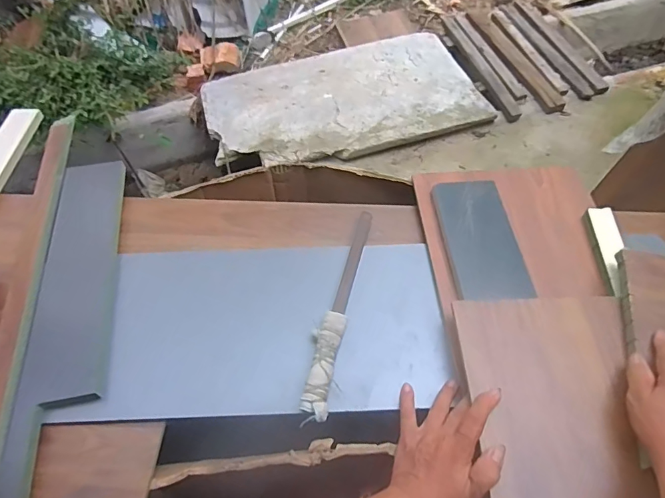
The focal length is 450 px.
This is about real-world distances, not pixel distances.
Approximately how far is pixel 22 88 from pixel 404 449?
68.54 inches

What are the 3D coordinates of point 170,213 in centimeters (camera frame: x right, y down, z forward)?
(-25.6, -5.6, 70.8)

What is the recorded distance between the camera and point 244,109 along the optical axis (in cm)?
167.5

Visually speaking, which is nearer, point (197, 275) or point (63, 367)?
point (63, 367)

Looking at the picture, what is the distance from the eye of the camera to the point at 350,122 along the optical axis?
5.217ft

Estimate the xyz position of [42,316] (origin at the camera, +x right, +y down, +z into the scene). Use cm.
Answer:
(-36.6, 8.5, 56.6)

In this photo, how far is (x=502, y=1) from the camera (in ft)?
6.90

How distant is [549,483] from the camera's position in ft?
1.43

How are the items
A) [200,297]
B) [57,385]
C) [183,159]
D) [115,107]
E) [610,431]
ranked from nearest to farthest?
[610,431], [57,385], [200,297], [115,107], [183,159]

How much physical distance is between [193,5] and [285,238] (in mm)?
1681

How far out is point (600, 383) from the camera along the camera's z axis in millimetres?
494

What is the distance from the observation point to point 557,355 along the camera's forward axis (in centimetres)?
51.3

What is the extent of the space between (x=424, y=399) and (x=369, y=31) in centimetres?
189.9

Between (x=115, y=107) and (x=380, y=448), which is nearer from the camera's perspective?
(x=380, y=448)

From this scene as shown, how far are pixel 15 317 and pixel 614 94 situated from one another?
1933mm

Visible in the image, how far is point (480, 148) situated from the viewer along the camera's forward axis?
1573mm

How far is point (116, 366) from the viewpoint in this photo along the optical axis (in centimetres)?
55.4

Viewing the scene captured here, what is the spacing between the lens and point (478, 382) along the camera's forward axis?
49.2 cm

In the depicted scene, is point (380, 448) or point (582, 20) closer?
point (380, 448)

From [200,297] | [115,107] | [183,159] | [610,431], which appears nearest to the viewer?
[610,431]

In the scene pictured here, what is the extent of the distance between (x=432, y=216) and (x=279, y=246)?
0.784 ft

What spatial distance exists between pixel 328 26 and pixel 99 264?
1.82 m

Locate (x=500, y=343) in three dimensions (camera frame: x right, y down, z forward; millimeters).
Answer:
(194, 109, 520)
